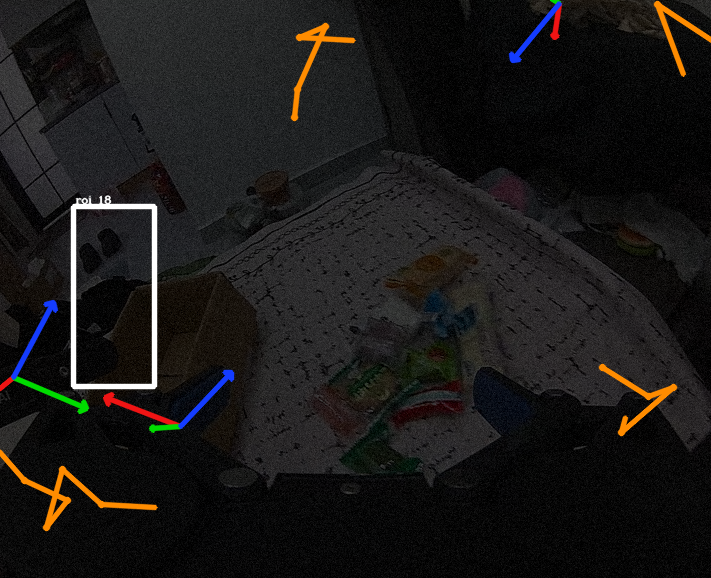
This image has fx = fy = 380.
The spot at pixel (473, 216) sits 0.487 m from the camera.
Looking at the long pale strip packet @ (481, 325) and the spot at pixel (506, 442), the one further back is the long pale strip packet @ (481, 325).
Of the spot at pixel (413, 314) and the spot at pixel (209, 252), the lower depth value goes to the spot at pixel (413, 314).
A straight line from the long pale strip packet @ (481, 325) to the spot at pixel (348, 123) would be 1.395 m long.
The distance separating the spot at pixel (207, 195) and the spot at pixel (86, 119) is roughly 1.419 m.
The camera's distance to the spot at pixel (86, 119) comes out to 1.838 m.
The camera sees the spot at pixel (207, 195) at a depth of 1.439 m.
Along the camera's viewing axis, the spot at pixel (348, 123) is 1.515 m out.
